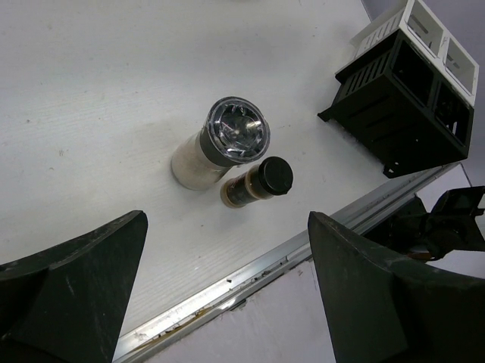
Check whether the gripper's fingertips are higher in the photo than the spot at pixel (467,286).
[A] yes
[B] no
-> A
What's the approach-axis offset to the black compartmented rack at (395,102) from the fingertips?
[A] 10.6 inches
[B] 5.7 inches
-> A
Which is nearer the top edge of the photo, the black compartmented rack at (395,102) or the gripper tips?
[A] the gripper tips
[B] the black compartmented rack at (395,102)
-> B
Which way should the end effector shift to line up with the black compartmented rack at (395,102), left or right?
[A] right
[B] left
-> A
